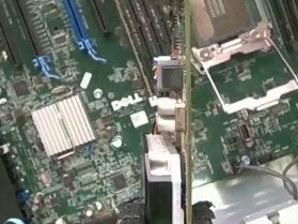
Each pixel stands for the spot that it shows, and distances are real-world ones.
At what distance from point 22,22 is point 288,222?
259mm

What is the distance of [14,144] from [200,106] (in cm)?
16.6

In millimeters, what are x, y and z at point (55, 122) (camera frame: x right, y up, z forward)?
(-79, -9, 359)

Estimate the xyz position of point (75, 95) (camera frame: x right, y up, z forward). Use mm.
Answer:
(-64, 15, 365)

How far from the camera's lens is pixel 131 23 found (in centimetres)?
35.6

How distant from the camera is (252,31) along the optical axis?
0.36 m

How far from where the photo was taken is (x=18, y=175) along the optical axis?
37.3 centimetres

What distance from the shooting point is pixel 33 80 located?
14.31 inches

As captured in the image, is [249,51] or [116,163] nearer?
[249,51]

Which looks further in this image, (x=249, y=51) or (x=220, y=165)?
(x=220, y=165)

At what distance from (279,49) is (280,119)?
6.1 centimetres

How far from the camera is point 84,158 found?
37.1 cm

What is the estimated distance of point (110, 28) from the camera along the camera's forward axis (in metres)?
0.36

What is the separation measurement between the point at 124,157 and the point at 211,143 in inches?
3.02

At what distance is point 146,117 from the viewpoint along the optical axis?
14.47 inches

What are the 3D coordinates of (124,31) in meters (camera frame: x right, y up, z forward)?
(-0.021, 0.069, 0.358)

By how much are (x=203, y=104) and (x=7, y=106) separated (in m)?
0.17

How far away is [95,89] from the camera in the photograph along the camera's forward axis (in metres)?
0.36

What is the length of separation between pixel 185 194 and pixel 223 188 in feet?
0.85

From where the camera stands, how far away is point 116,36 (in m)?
0.36
